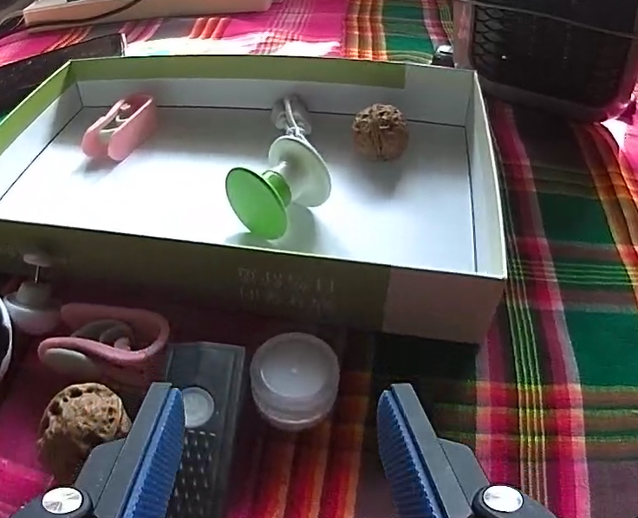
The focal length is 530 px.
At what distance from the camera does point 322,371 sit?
15.9 centimetres

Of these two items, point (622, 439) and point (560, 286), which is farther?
point (560, 286)

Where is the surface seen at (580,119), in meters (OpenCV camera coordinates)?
(0.159, -0.084, 0.288)

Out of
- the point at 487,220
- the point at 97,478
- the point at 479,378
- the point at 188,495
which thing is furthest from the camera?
the point at 487,220

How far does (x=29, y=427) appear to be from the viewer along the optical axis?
16.1 centimetres

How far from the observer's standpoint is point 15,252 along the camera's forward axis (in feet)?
0.638

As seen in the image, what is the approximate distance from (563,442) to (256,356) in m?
0.105

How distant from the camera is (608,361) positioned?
0.582 feet

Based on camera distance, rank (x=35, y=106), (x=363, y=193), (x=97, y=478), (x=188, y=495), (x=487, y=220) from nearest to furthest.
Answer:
(x=97, y=478) → (x=188, y=495) → (x=487, y=220) → (x=363, y=193) → (x=35, y=106)

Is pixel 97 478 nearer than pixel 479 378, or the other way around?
pixel 97 478

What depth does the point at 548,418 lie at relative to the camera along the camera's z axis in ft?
0.535

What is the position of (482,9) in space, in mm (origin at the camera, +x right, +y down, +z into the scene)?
(94, -140, 269)

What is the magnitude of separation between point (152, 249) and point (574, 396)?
0.156 m

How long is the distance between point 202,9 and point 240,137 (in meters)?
0.229

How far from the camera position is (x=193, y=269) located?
0.591ft

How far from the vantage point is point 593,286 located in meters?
0.204

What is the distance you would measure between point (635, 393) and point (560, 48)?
0.191m

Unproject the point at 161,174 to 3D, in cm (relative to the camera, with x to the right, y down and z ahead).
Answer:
(-7.8, -4.2, 25.6)

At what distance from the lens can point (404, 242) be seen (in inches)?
8.67

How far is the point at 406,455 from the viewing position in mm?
95

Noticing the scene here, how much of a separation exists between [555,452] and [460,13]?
0.243 m

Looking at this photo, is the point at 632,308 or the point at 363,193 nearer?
the point at 632,308

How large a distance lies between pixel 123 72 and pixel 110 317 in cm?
17.9
